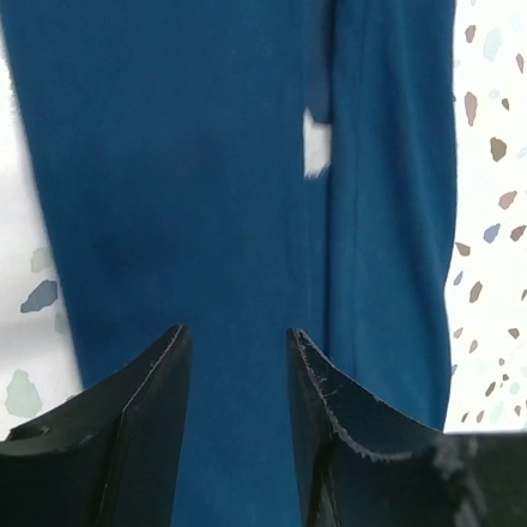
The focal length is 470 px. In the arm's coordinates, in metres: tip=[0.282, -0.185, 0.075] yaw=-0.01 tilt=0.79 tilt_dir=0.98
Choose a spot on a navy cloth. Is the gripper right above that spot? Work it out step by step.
Navy cloth: at (161, 78)
Where the gripper would land: (171, 290)
Error right in the picture ≈ -0.002 m
Error up in the picture ≈ 0.086 m
Picture right, in the arm's axes = (cos(yaw), sin(yaw)) = (cos(-0.01), sin(-0.01)) = (1.000, -0.010)
Picture up, in the arm's axes = (-sin(yaw), cos(yaw)) = (0.010, 1.000)
Move = error right · picture right + error up · picture up = -0.002 · (1.000, -0.010) + 0.086 · (0.010, 1.000) = (-0.001, 0.086) m
New position = tip + move = (0.282, -0.185) + (-0.001, 0.086) = (0.281, -0.099) m
Distance to move = √((-0.001)² + 0.086²) = 0.086 m
Lined up (within 0.02 m)? 0.086 ≥ 0.02, so no
